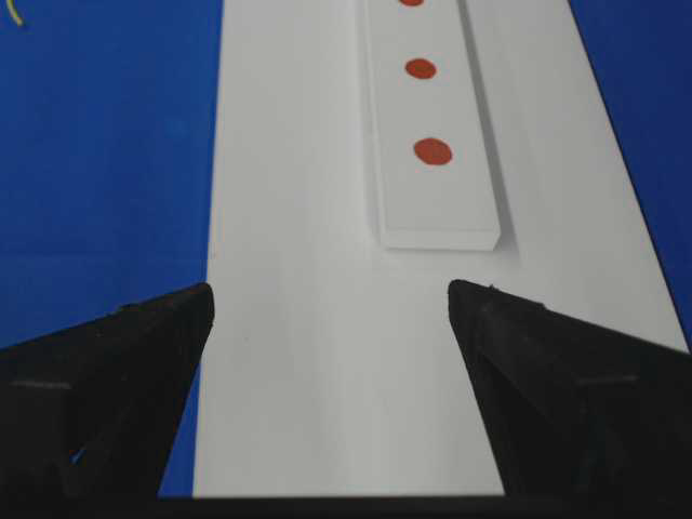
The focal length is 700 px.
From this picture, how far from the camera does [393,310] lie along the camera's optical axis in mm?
321

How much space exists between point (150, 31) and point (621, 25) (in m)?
0.295

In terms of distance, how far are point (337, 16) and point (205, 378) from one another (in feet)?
0.833

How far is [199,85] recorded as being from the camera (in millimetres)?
398

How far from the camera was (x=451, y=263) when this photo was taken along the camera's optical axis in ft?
1.111

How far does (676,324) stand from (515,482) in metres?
0.240

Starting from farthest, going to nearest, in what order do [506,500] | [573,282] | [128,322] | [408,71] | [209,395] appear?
[408,71] → [573,282] → [209,395] → [128,322] → [506,500]

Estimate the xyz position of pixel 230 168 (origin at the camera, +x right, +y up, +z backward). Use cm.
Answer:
(-5.7, 5.2, -36.2)

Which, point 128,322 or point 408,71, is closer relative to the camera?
point 128,322

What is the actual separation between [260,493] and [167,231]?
0.137m

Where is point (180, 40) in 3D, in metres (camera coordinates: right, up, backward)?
(-0.096, 0.136, -0.417)

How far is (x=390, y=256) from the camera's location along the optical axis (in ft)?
1.109

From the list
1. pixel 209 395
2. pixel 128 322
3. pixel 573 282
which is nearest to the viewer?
pixel 128 322

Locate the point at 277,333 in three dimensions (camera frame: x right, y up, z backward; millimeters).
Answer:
(-28, -28, -310)

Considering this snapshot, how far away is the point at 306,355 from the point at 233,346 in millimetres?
32

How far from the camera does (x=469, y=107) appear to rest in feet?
1.232

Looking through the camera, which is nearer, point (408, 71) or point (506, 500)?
point (506, 500)

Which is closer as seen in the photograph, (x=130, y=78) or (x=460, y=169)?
(x=460, y=169)

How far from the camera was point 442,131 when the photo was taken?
363mm

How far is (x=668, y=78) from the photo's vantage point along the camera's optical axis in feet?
1.397

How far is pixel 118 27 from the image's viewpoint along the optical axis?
16.48 inches

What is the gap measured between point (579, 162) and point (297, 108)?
157 millimetres

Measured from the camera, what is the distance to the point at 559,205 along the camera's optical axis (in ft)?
1.195
